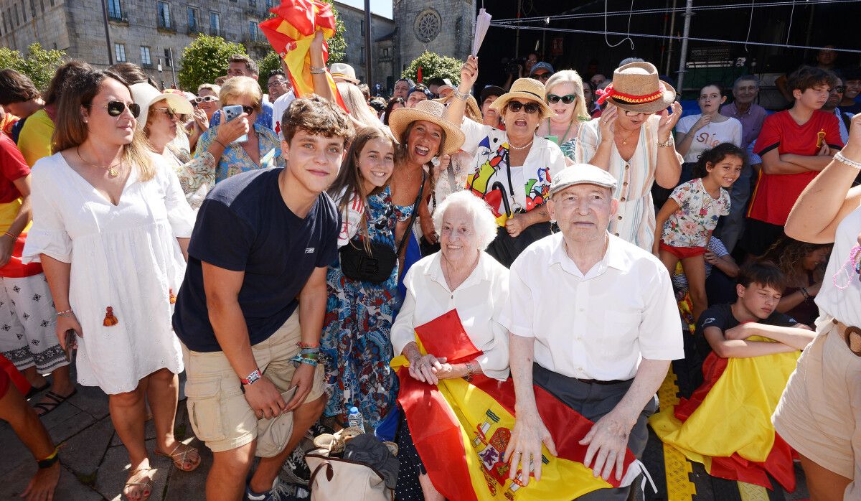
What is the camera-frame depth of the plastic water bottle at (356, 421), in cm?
289.1
